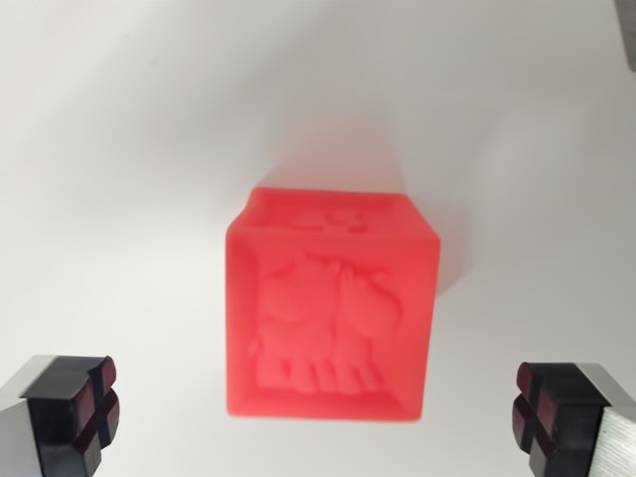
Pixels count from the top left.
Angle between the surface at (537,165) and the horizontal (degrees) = 0
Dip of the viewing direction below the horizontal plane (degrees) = 73
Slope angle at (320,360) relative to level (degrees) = 3
